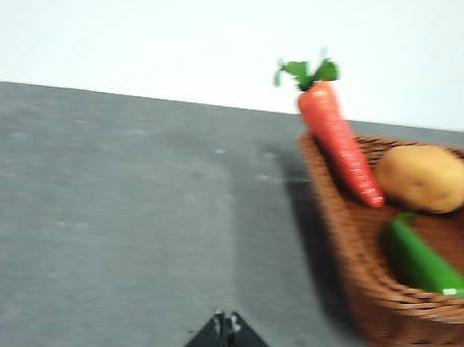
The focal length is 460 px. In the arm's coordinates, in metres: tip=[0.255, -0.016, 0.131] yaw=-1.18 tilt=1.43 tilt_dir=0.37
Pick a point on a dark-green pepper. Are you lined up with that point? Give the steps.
Dark-green pepper: at (423, 262)
Where the gripper would land, going straight down: below the picture
Gap right in the picture ≈ 0.153 m
Gap up in the picture ≈ 0.182 m
Picture right, in the arm's axes = (cos(yaw), sin(yaw)) = (cos(-1.18), sin(-1.18)) = (0.381, -0.925)
Picture up, in the arm's axes = (-sin(yaw), cos(yaw)) = (0.925, 0.381)
Move = gap right · picture right + gap up · picture up = 0.153 · (0.381, -0.925) + 0.182 · (0.925, 0.381) = (0.227, -0.072) m
New position = tip + move = (0.255, -0.016) + (0.227, -0.072) = (0.482, -0.088) m
Distance to move = √(0.227² + (-0.072)²) = 0.238 m
Lined up (within 0.02 m)? 0.238 ≥ 0.02, so no
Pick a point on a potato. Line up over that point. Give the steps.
Potato: at (425, 178)
Where the gripper would land, going straight down: below the picture
Gap right in the picture ≈ 0.195 m
Gap up in the picture ≈ 0.309 m
Picture right, in the arm's axes = (cos(yaw), sin(yaw)) = (cos(-1.18), sin(-1.18)) = (0.381, -0.925)
Picture up, in the arm's axes = (-sin(yaw), cos(yaw)) = (0.925, 0.381)
Move = gap right · picture right + gap up · picture up = 0.195 · (0.381, -0.925) + 0.309 · (0.925, 0.381) = (0.360, -0.063) m
New position = tip + move = (0.255, -0.016) + (0.360, -0.063) = (0.615, -0.079) m
Distance to move = √(0.360² + (-0.063)²) = 0.365 m
Lined up to begin with (within 0.02 m)? 0.365 ≥ 0.02, so no
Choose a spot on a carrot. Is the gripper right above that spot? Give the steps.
Carrot: at (340, 140)
Where the gripper would land, going straight down: below the picture
Gap right in the picture ≈ 0.116 m
Gap up in the picture ≈ 0.343 m
Picture right, in the arm's axes = (cos(yaw), sin(yaw)) = (cos(-1.18), sin(-1.18)) = (0.381, -0.925)
Picture up, in the arm's axes = (-sin(yaw), cos(yaw)) = (0.925, 0.381)
Move = gap right · picture right + gap up · picture up = 0.116 · (0.381, -0.925) + 0.343 · (0.925, 0.381) = (0.361, 0.023) m
New position = tip + move = (0.255, -0.016) + (0.361, 0.023) = (0.616, 0.007) m
Distance to move = √(0.361² + 0.023²) = 0.362 m
Lined up (within 0.02 m)? 0.362 ≥ 0.02, so no
